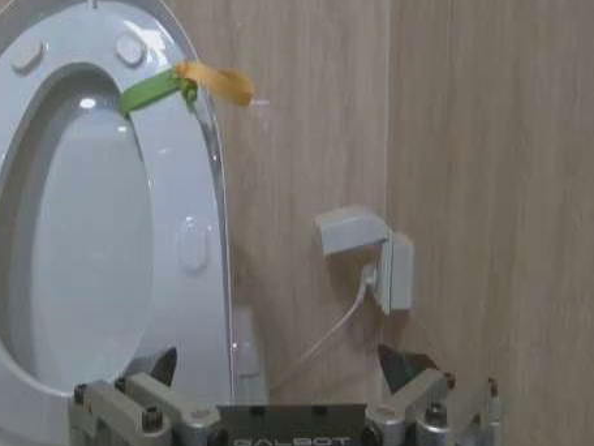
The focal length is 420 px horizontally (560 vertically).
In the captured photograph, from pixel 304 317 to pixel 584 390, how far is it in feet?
1.850

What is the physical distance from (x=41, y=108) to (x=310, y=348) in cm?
60.2

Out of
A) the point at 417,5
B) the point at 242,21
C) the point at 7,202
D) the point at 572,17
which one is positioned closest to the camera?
the point at 572,17

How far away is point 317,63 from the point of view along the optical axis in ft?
2.780

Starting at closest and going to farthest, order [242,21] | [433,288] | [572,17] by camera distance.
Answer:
[572,17], [433,288], [242,21]

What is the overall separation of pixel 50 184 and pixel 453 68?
0.564 meters

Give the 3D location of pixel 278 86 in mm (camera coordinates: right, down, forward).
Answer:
(-41, -206, 843)

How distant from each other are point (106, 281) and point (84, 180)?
0.348 feet

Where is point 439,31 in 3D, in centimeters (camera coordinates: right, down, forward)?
(20.8, -21.2, 63.9)

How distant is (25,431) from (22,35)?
1.221 ft

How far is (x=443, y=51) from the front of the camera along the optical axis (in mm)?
629

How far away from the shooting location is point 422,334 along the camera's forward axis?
706 mm

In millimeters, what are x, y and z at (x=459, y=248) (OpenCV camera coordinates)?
(215, 25, 580)

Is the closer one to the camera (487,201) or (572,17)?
(572,17)

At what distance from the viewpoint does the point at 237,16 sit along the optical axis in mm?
819

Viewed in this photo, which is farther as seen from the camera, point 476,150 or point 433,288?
point 433,288

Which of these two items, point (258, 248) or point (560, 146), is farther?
point (258, 248)

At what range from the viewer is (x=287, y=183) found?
0.861 m

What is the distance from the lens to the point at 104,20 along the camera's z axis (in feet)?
1.741

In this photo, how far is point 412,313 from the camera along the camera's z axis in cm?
74.8

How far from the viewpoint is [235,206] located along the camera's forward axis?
0.849 m

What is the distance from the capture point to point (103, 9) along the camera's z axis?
0.541 metres

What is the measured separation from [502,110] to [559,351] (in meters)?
0.203
